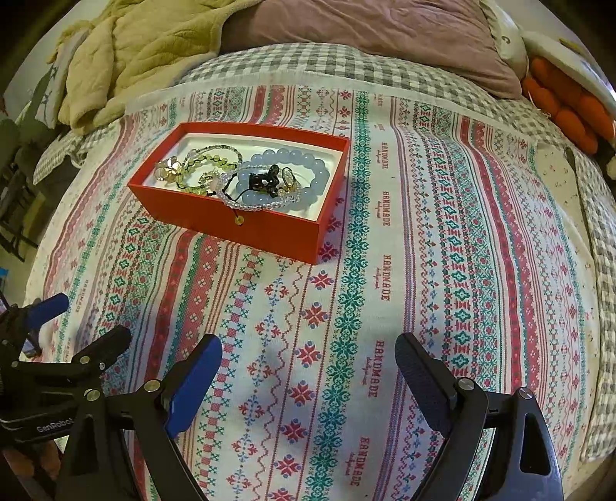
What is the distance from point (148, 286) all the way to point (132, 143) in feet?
1.083

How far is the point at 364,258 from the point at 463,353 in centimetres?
11.0

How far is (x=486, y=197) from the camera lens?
0.206m

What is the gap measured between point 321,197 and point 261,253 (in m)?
0.063

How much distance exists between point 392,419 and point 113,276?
0.272 m

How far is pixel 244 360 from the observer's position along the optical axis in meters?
0.155

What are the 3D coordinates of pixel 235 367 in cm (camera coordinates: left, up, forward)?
(5.2, -6.8, 15.2)

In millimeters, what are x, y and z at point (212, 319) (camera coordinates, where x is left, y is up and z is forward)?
(73, -36, 165)

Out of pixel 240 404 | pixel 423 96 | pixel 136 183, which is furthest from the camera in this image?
pixel 423 96

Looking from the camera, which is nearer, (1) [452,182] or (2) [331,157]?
(2) [331,157]

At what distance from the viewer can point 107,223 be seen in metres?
0.203

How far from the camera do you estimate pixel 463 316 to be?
0.156 meters

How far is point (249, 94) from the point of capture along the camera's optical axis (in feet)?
0.892

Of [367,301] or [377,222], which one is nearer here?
[367,301]

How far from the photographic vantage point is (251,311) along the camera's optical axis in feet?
0.550

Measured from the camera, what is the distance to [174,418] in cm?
5.8

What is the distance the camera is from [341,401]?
142mm

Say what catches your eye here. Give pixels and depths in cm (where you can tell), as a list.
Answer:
- mauve pillow (385, 34)
- small black charm (266, 179): 16.1 cm
- grey-and-white checked bedsheet (308, 65)
- pale blue round-bead bracelet (308, 162)
- clear small-bead string (247, 200)
- gold-coloured flower ornament (169, 167): 16.9 cm
